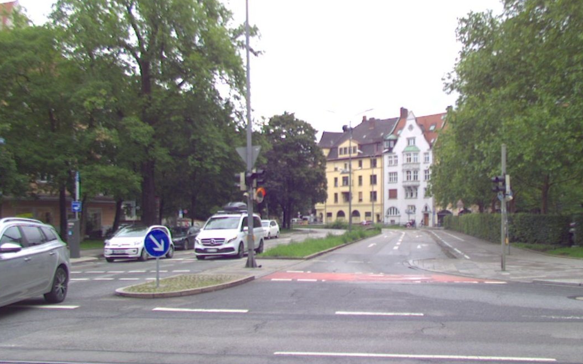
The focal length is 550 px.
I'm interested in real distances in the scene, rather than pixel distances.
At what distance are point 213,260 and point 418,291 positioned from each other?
11.5 meters

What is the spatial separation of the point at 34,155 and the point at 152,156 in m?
9.79

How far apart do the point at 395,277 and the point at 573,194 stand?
216ft

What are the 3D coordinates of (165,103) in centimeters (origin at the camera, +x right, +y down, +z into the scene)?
(-828, -500, 3780)

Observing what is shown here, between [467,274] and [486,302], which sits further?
[467,274]

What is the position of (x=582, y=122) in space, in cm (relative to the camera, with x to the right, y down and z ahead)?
(1138, -228, 2099)

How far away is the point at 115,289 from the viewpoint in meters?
12.0

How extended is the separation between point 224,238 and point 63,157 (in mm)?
17212

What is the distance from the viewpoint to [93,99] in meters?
33.7

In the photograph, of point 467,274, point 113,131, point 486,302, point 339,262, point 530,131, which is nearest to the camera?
point 486,302

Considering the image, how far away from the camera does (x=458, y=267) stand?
17267 mm

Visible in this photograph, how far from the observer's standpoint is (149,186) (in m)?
41.9

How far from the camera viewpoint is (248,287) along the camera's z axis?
40.8 ft

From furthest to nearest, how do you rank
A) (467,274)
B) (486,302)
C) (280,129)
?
(280,129), (467,274), (486,302)

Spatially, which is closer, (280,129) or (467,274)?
(467,274)

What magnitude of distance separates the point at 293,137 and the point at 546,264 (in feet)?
203

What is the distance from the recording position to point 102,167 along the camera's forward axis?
34.5m

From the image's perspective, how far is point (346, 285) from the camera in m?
12.6

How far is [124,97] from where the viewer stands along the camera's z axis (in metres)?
37.1

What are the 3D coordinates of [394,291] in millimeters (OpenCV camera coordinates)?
(2205, 2269, 11499)

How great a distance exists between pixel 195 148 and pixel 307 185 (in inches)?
1561

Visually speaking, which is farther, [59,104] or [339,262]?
[59,104]

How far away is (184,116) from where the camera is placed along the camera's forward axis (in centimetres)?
4025
